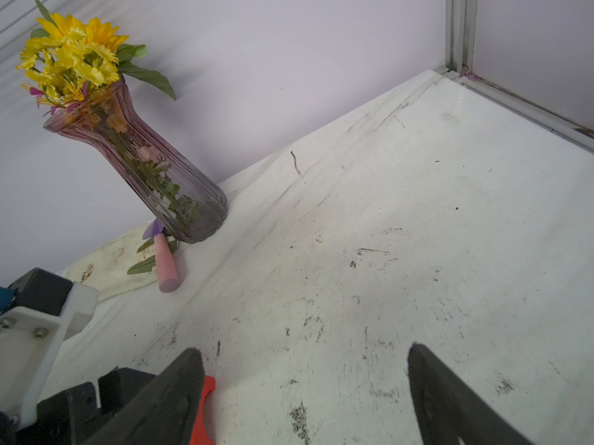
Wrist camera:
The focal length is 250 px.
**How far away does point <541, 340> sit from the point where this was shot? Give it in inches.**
7.1 in

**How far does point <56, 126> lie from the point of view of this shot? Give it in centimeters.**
26.3 cm

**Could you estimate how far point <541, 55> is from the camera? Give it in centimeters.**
31.8 cm

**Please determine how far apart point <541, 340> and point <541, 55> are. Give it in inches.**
13.8 in

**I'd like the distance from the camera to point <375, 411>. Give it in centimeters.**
19.8 cm

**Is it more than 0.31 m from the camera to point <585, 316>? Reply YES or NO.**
NO

